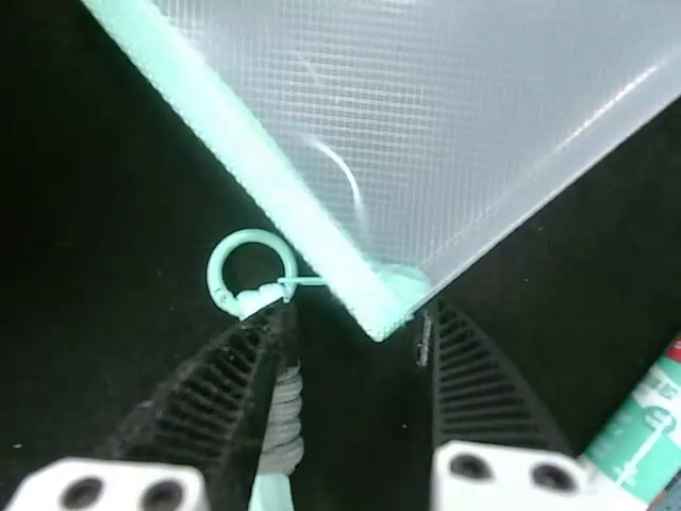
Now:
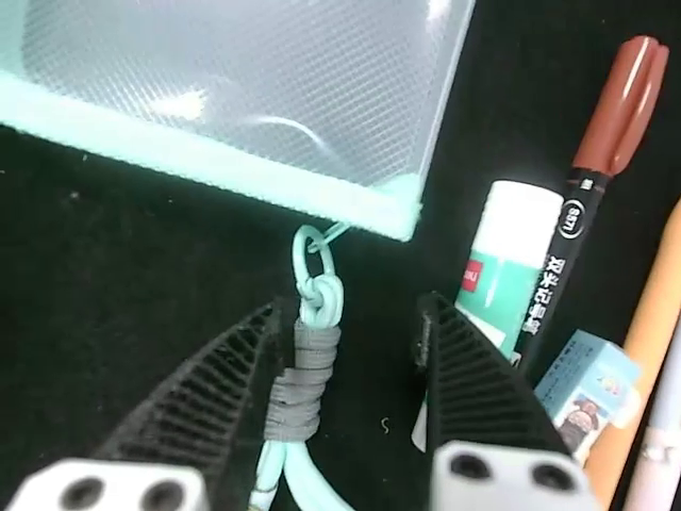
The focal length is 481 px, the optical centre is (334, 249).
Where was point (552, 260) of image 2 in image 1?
out of view
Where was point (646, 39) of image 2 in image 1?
out of view
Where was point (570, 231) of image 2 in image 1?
out of view
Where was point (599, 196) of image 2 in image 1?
out of view
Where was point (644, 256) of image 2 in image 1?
out of view
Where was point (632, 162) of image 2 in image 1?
out of view
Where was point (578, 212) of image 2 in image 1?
out of view
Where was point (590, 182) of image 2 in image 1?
out of view
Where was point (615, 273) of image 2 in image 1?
out of view
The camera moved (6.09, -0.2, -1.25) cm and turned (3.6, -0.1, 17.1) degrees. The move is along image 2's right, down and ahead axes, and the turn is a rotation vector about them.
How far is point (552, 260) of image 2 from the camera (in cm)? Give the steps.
In image 1: out of view, so can't triangulate
Depth by eye: about 14.5 cm
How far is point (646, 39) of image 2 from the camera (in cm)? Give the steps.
In image 1: out of view, so can't triangulate
Depth by eye: about 13.9 cm
